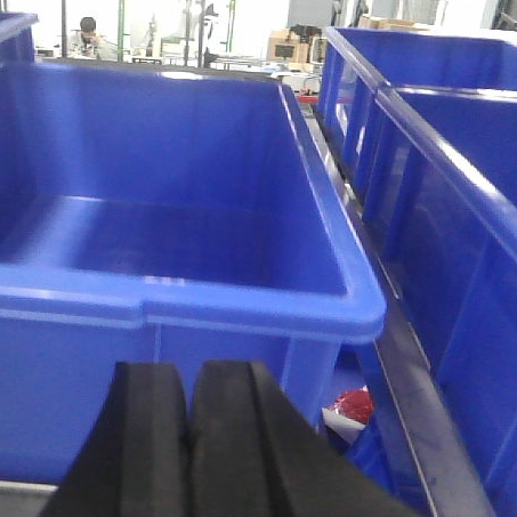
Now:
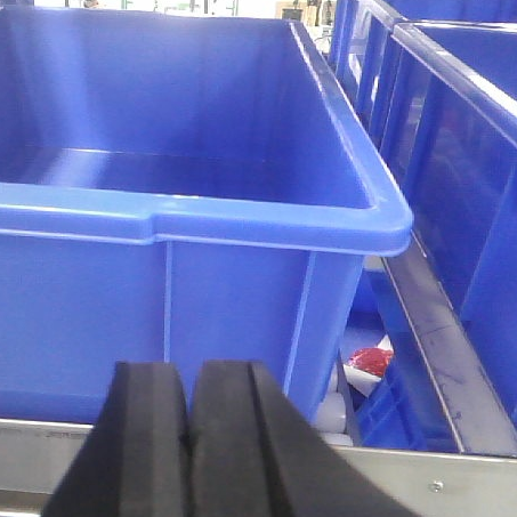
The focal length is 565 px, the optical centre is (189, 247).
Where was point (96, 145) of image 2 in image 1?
[90, 193]
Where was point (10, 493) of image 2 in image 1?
out of view
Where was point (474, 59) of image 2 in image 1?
[453, 128]
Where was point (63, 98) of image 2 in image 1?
[59, 150]
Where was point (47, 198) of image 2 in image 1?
[43, 281]
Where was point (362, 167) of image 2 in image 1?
[340, 250]
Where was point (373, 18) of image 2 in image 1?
[359, 78]
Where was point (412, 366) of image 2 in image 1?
[391, 429]
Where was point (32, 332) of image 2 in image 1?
[24, 402]
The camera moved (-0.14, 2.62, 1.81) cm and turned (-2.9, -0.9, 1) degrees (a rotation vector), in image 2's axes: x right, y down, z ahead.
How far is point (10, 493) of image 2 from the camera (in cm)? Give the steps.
Same point in image 1: out of view, so can't triangulate
Depth by eye ≈ 38.1 cm
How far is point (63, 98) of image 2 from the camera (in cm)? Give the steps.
Same point in image 1: (59, 150)
Lens distortion: small
With the camera's turn undone = (59, 150) rotated by (2.9, 0.9, -1) degrees = (65, 123)
Parallax in y = 123 - 98 = 25 px
Pixels from centre = 123 - 247 = -124 px
Depth = (focal length * move down - pixels from centre * move ahead) / parallax = (565 * 2.62 - (-124) * 1.81) / 25 = (1480.3 - (-224.44)) / 25 = 1704.74 / 25 = 68.2 cm
